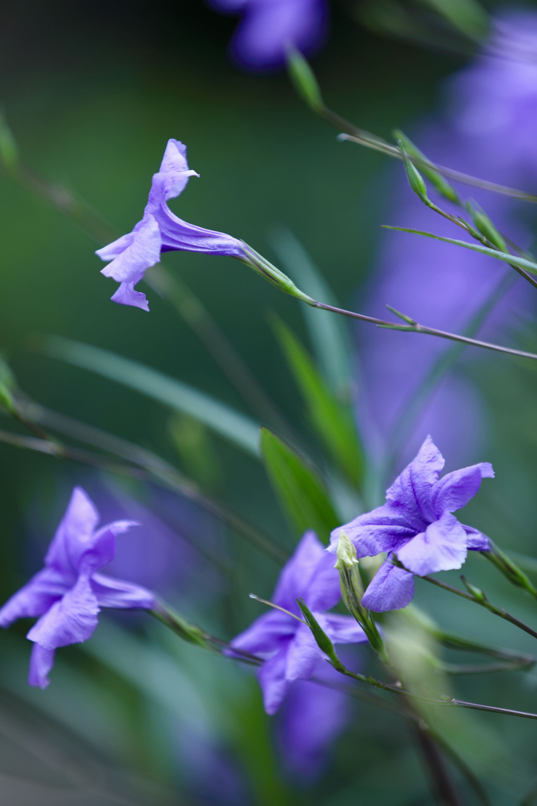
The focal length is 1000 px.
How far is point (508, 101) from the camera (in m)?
0.43
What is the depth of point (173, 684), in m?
0.43
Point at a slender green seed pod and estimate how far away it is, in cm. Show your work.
Location: (303, 79)
Edge pixels: (289, 47), (320, 111)
Span in pixels = √((320 - 289)² + (111 - 47)²) = 71 px
Physical span ≈ 2.2 cm
Depth = focal length × physical span / span in pixels = 1000 × 2.2 / 71 = 31.0 cm
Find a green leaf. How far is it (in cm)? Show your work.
Location: (160, 389)
Edge pixels: (46, 338), (258, 436)
Span in pixels = √((258 - 46)² + (436 - 338)²) = 234 px
Physical span ≈ 7.6 cm
Depth = focal length × physical span / span in pixels = 1000 × 7.6 / 234 = 32.5 cm
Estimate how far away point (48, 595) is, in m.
0.27
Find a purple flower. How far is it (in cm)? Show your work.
Location: (290, 632)
Edge pixels: (265, 709), (323, 546)
Span in pixels = √((323 - 265)² + (709 - 546)²) = 173 px
Physical span ≈ 4.4 cm
Depth = focal length × physical span / span in pixels = 1000 × 4.4 / 173 = 25.4 cm
